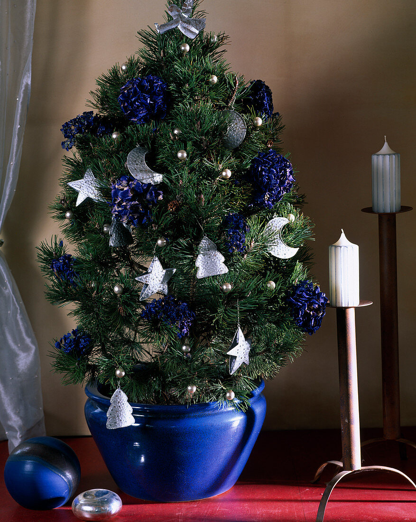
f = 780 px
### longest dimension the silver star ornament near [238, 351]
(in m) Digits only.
0.08

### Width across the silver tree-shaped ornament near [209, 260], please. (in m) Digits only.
0.06

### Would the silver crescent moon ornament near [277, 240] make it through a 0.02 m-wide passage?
No

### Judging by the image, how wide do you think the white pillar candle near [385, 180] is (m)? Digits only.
0.05

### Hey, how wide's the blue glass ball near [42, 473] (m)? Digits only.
0.12

